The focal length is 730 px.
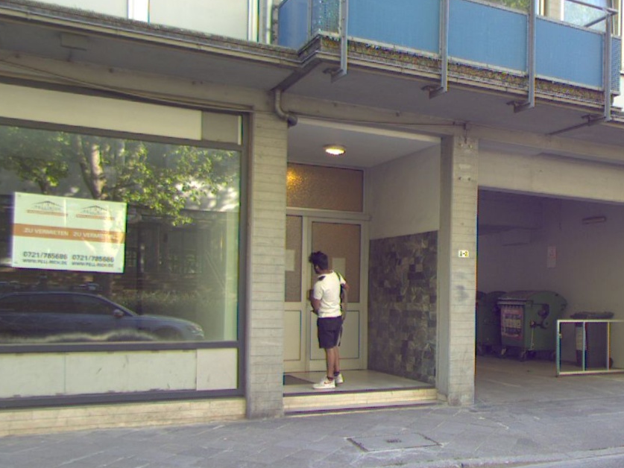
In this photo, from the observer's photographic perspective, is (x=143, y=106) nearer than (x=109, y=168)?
Yes

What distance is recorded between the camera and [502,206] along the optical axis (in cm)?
1571

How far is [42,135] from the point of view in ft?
27.8

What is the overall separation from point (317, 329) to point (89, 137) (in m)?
3.28

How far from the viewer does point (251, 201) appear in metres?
8.44

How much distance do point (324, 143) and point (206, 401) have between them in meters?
3.69

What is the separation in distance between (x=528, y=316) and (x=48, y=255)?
977 centimetres

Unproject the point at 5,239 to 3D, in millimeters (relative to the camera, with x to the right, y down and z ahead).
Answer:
(-2847, 73, 7662)

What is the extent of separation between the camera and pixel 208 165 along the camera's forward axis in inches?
385

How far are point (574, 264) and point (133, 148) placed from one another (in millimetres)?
9591

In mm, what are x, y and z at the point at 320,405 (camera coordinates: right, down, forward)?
(111, 1973, 8771)

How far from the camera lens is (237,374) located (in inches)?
330

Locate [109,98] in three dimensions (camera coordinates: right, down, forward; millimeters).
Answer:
(-2001, -1307, 8144)

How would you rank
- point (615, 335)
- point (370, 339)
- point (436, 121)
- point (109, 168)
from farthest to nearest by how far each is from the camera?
point (615, 335) → point (370, 339) → point (109, 168) → point (436, 121)

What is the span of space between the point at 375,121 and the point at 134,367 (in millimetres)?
3870

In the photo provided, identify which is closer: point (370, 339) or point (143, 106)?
point (143, 106)

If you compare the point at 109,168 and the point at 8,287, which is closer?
the point at 109,168

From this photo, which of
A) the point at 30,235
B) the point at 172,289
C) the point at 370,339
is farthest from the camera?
the point at 172,289

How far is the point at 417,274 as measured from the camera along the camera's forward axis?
9766mm

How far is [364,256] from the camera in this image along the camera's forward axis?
38.0ft

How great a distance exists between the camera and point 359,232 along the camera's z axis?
455 inches

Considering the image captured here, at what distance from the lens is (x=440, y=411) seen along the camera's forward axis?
8383 millimetres

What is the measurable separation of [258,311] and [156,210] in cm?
622
